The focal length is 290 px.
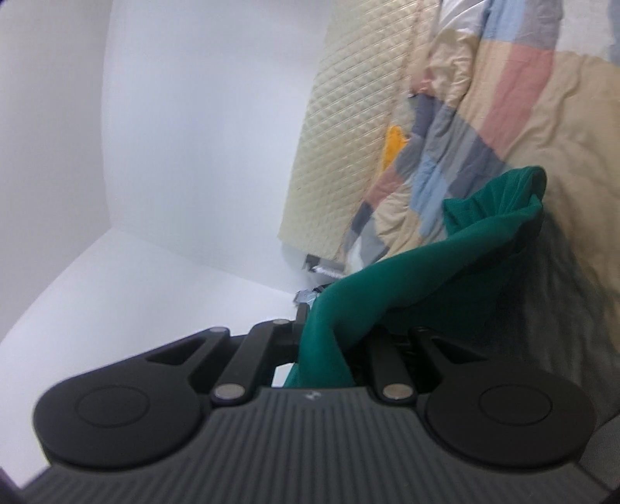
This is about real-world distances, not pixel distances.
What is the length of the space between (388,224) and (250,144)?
2.968 feet

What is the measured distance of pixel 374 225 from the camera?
1.133 m

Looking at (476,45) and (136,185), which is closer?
(476,45)

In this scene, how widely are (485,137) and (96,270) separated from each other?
2.436 m

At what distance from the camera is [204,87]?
4.443 ft

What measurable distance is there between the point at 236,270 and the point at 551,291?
1979 millimetres

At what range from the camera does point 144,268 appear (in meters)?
1.883

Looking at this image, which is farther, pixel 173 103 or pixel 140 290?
pixel 140 290

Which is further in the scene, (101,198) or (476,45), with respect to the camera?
(101,198)

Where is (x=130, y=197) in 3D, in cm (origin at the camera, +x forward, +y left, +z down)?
(187.2, 142.5, -32.4)

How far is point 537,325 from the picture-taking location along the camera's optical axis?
0.256m

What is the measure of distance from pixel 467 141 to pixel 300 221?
1098 millimetres

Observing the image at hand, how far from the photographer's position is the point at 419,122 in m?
0.822

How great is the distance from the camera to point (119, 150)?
1656 mm

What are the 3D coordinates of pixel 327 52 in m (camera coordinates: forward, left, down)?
(1.073, -0.051, -0.824)

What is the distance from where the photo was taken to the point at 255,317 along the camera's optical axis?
1829 millimetres

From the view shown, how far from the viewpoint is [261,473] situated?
0.035m
